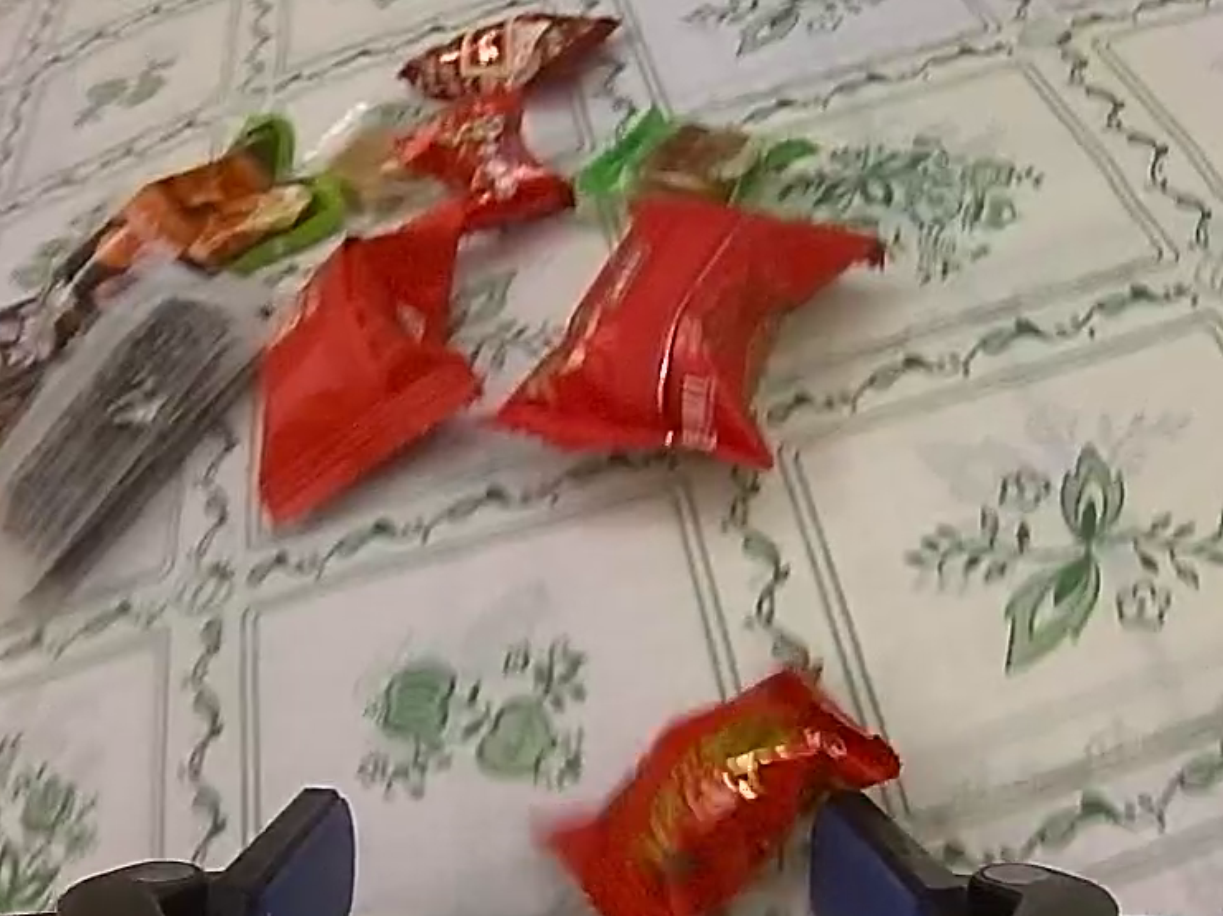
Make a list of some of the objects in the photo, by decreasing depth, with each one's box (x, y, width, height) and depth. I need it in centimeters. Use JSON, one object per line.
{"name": "clear plastic packet", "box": [312, 92, 134, 134], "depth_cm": 28.9}
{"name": "green candy wrapper", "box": [574, 106, 241, 99], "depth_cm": 24.7}

